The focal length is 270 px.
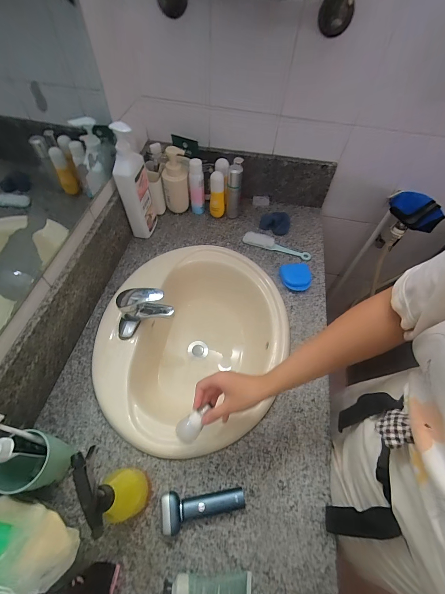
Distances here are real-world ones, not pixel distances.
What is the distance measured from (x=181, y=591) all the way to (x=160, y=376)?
0.42 metres

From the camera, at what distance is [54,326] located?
0.54 meters

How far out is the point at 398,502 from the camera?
280 millimetres

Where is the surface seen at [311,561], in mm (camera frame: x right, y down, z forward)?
(146, 433, 435)

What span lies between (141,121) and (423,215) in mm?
898

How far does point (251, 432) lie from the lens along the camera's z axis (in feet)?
1.76

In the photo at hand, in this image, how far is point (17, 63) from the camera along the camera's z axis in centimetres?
75.7

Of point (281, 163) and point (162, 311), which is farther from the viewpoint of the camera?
point (281, 163)

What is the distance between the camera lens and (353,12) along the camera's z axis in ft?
1.80

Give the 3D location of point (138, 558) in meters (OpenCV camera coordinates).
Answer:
(-0.136, 0.425, 0.432)

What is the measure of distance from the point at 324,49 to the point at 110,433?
978 mm

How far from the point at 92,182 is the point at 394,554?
2.877ft

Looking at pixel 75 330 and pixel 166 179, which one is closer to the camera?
pixel 75 330

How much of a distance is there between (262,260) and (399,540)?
624 mm

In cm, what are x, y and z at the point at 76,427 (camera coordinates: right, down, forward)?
(-29.4, 26.2, 53.4)

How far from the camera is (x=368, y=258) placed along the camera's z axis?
106.9cm

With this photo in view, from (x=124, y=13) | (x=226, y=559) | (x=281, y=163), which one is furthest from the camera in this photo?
(x=281, y=163)

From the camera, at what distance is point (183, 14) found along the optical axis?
0.60m

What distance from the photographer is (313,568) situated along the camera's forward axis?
1.416 feet

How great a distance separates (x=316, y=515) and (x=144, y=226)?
78.6cm

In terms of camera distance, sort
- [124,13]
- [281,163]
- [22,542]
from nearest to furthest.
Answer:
[22,542], [124,13], [281,163]

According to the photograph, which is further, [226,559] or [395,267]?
[395,267]

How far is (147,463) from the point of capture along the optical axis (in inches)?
19.74
